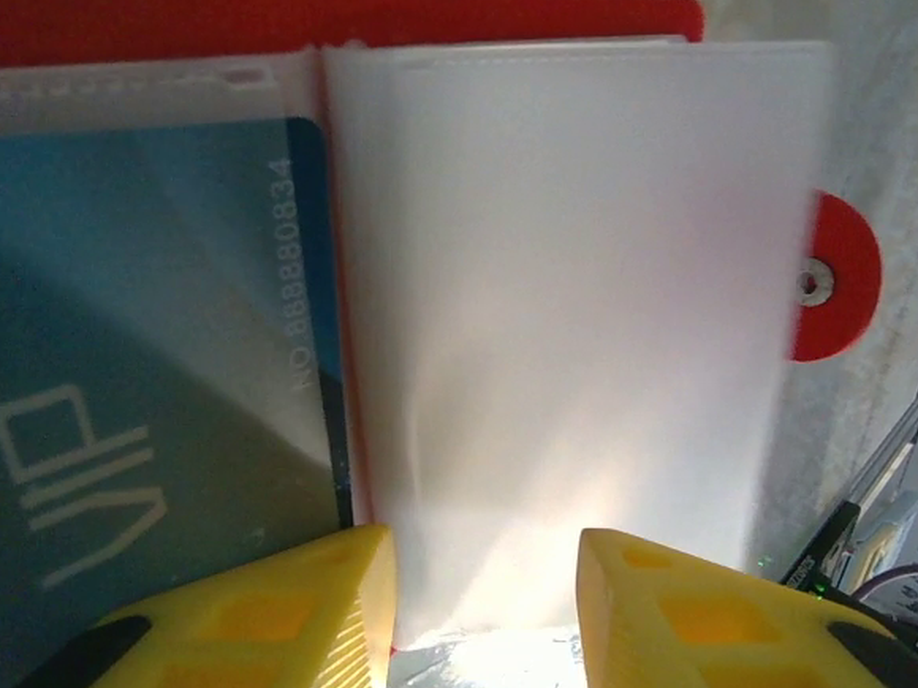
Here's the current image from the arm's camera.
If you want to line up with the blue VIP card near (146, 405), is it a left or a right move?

Left.

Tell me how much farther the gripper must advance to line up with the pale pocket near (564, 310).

0.020 metres.

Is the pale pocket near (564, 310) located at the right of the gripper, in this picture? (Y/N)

Y.

